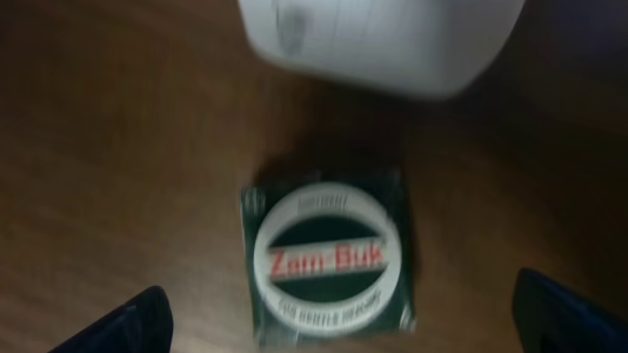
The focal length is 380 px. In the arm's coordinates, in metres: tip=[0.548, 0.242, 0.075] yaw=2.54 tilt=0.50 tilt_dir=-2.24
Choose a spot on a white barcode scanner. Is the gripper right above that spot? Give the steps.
White barcode scanner: pixel (395, 26)
Spot straight below the gripper: (325, 273)
Error right in the image: about 0.021 m
Error up in the image: about 0.082 m
Image right, in the arm's axes = (cos(yaw), sin(yaw)) = (cos(2.54), sin(2.54)) = (-0.824, 0.566)
Image up, in the arm's axes = (-sin(yaw), cos(yaw)) = (-0.566, -0.824)
Move = error right * image right + error up * image up = 0.021 * (-0.824, 0.566) + 0.082 * (-0.566, -0.824) = (-0.064, -0.056) m
New position = tip + move = (0.548, 0.242) + (-0.064, -0.056) = (0.484, 0.186) m
Distance to move = sqrt((-0.064)^2 + (-0.056)^2) = 0.085 m
Lined up (within 0.02 m)? 0.085 >= 0.02, so no
